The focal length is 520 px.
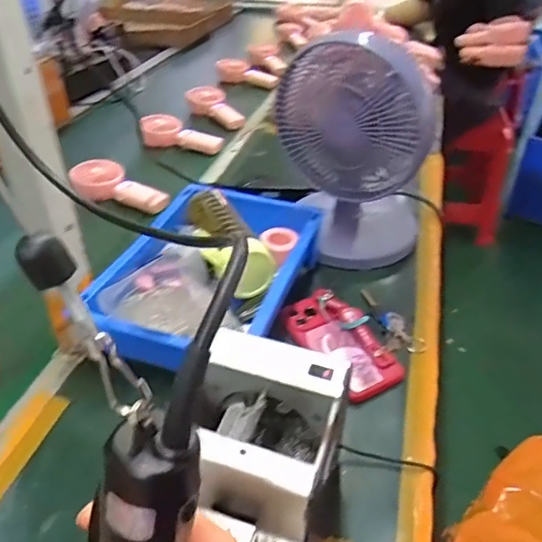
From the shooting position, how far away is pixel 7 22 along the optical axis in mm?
411

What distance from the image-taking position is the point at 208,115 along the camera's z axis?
1.192 meters

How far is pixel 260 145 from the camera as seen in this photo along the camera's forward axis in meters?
1.032

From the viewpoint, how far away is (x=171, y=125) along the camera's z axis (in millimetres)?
1070

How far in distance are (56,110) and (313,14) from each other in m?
1.047

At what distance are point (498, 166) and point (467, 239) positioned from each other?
29.3cm

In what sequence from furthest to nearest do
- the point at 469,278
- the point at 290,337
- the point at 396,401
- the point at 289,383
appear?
the point at 469,278 > the point at 290,337 > the point at 396,401 > the point at 289,383

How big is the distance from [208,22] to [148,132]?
80.3cm

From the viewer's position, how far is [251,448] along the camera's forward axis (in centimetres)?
36.1

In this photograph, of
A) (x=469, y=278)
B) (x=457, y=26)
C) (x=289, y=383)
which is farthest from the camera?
(x=469, y=278)

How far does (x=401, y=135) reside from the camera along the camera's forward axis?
61.5 cm

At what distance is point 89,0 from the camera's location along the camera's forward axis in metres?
1.472

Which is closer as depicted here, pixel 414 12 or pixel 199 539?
pixel 199 539

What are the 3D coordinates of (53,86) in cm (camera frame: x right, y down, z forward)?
(-45.2, -38.4, 108.3)

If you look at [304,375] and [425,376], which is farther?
[425,376]

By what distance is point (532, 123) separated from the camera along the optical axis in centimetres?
239.1

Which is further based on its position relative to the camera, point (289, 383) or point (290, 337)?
point (290, 337)

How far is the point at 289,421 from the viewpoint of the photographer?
476 mm

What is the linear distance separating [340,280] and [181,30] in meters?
1.172

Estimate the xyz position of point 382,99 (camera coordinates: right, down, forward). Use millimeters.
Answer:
(131, -201, 610)

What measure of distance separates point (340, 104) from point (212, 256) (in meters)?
0.262

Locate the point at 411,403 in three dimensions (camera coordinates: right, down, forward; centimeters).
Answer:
(15.3, 14.4, 56.3)

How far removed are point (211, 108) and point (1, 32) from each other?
79.7 cm
